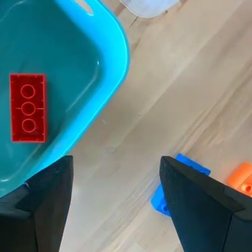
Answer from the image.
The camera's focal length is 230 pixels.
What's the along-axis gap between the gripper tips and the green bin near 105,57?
Approx. 12.8 centimetres.
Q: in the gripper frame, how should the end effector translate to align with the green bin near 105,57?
Shift it 0.5 centimetres to the left and 4.6 centimetres up.
